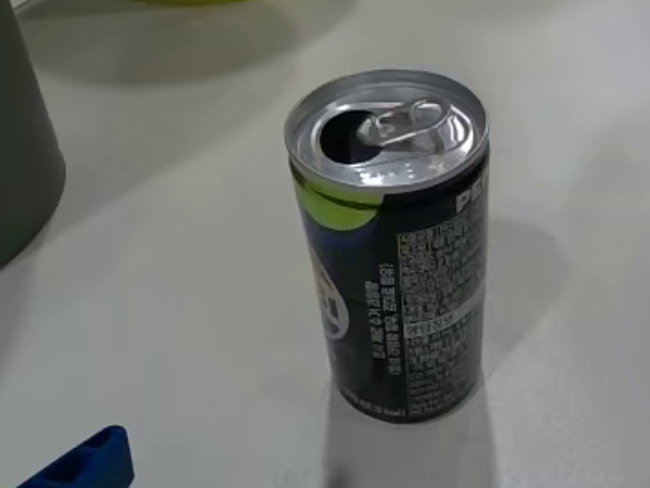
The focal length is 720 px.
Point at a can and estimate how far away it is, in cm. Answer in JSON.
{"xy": [391, 247], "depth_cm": 17.9}
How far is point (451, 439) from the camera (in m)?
0.236
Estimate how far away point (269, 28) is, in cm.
44.1
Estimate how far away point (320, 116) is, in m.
0.189
